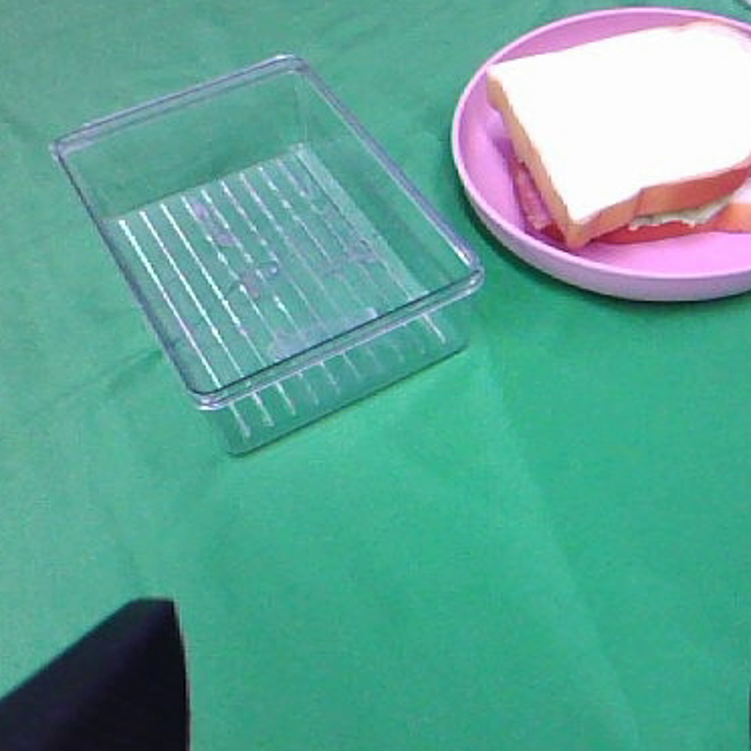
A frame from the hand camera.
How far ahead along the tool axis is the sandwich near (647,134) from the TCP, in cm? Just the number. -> 38.5
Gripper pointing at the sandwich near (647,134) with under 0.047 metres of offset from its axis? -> no
